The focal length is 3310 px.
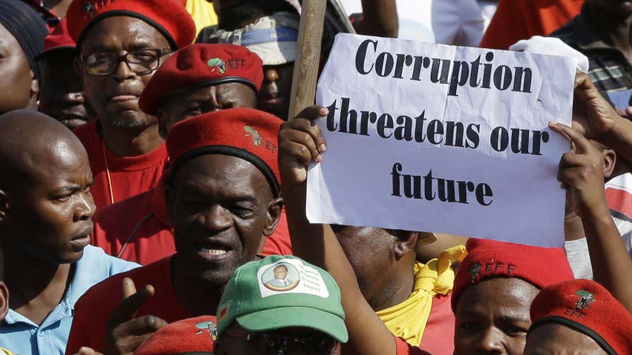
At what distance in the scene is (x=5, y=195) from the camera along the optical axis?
12.4 metres

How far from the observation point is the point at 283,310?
8.62 meters

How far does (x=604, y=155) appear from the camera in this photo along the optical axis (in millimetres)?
11801

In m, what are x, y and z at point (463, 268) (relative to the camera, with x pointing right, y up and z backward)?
(0.48, -0.30, -10.83)

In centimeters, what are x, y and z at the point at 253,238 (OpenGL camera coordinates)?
(-22, -21, -1167)

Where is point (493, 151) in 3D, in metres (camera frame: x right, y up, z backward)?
(0.54, 0.08, -10.09)

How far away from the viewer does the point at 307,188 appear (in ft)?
32.9

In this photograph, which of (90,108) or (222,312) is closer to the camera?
(222,312)

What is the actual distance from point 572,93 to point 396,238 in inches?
86.4

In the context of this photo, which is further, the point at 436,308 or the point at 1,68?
the point at 1,68

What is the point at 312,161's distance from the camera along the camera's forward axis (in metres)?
10.1

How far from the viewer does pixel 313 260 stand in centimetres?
1002

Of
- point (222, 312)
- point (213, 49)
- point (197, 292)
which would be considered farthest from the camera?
point (213, 49)

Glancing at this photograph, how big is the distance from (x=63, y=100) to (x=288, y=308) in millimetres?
6599

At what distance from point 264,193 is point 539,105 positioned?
6.36 ft

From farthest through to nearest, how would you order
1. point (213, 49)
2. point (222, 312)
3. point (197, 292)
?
1. point (213, 49)
2. point (197, 292)
3. point (222, 312)

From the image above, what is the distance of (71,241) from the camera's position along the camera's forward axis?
1210 cm

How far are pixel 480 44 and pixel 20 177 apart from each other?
5.44 m

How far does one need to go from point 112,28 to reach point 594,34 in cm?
255

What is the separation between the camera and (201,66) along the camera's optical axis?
13.3 metres

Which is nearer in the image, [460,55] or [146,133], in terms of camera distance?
[460,55]

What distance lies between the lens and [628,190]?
13047mm

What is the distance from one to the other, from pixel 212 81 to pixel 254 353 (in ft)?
15.4
